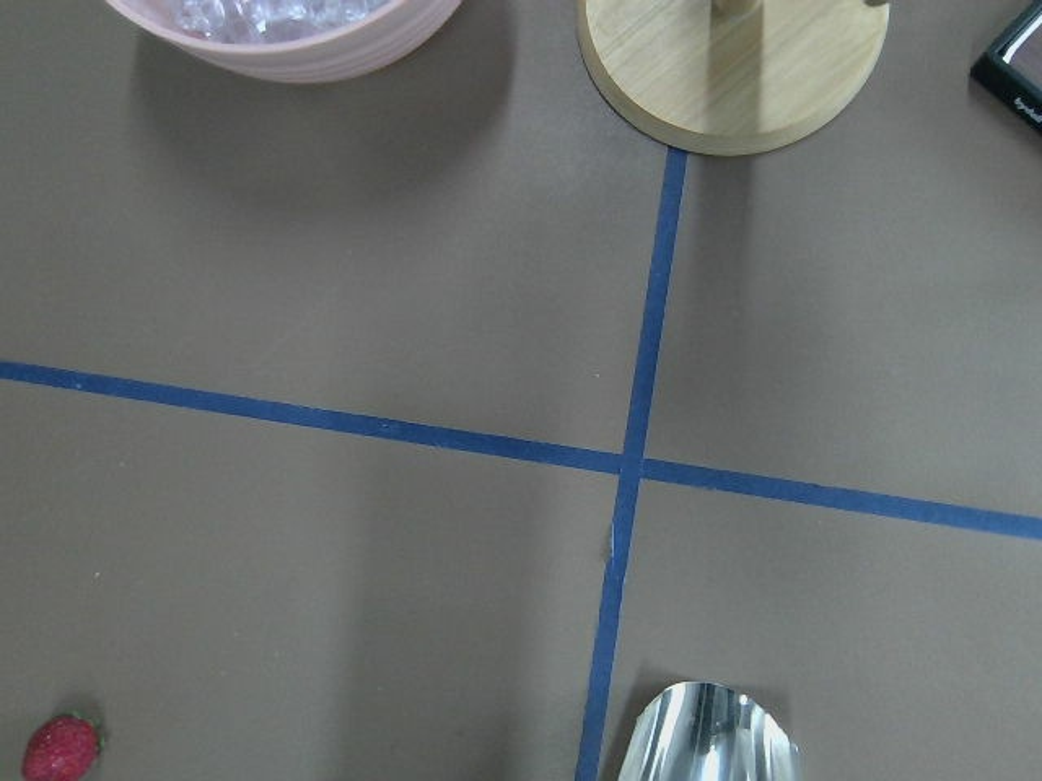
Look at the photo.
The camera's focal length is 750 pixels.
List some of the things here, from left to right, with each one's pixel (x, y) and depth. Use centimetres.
- red strawberry: [65, 747]; 36.3 cm
- pink bowl: [396, 28]; 33.0 cm
- shiny metal cup: [692, 731]; 34.6 cm
- round wooden stand: [709, 77]; 37.1 cm

